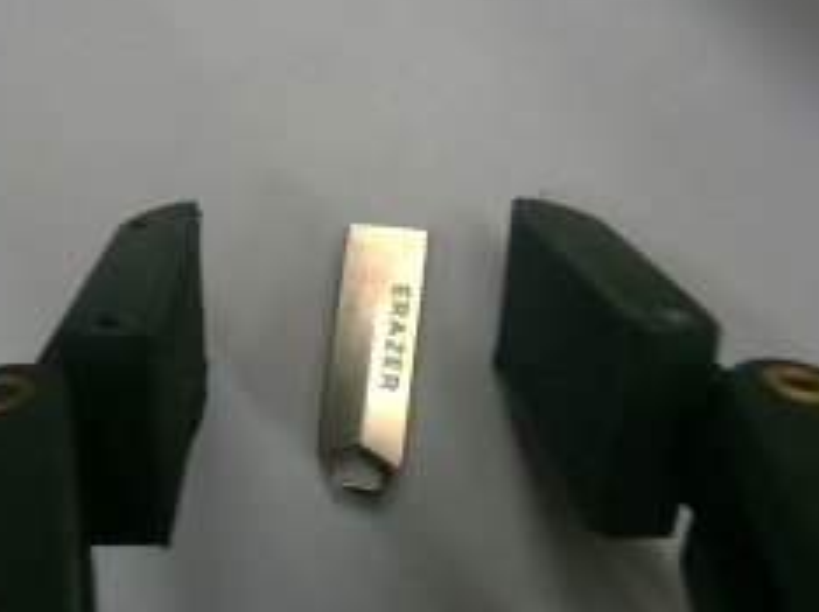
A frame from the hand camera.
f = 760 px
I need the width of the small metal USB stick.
0.012 m

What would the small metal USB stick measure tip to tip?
0.038 m

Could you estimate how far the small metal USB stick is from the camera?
0.107 m

